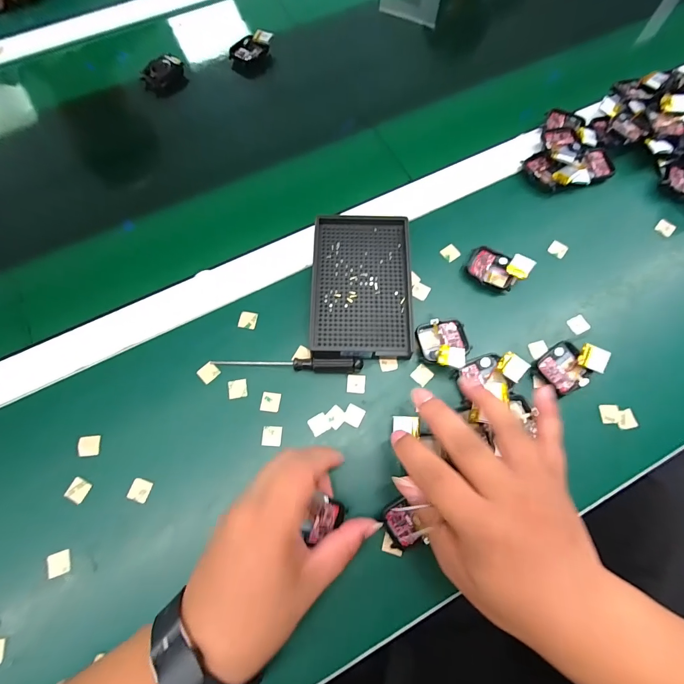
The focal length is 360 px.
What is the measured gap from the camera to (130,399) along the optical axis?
31.3 cm

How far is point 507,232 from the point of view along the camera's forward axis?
37.0cm

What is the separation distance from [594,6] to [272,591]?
5.355ft

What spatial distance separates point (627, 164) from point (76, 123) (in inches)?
41.04

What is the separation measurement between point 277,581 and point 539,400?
0.205 meters

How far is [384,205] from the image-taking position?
38.0cm

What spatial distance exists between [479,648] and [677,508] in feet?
0.740

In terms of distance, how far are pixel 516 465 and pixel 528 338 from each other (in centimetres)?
14.7

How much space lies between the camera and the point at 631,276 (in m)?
0.364

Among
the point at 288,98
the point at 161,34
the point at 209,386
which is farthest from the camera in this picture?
the point at 161,34

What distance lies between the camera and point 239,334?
333 millimetres

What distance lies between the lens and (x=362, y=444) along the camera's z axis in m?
0.306

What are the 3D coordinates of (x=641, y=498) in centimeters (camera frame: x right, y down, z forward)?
(24.1, 12.6, 29.2)

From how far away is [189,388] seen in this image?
0.319m

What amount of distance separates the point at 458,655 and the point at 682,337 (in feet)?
1.234

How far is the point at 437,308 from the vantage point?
1.122 ft

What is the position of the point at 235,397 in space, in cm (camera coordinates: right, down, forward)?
(-9.2, 4.8, 31.5)

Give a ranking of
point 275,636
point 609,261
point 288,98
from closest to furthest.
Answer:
point 275,636, point 609,261, point 288,98

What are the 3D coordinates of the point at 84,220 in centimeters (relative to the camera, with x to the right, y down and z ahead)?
(-100.9, -47.6, 141.8)

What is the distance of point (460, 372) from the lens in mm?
311

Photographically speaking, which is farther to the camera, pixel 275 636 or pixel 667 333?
pixel 667 333

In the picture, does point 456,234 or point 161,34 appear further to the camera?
point 161,34

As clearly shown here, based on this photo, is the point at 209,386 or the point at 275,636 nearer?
the point at 275,636
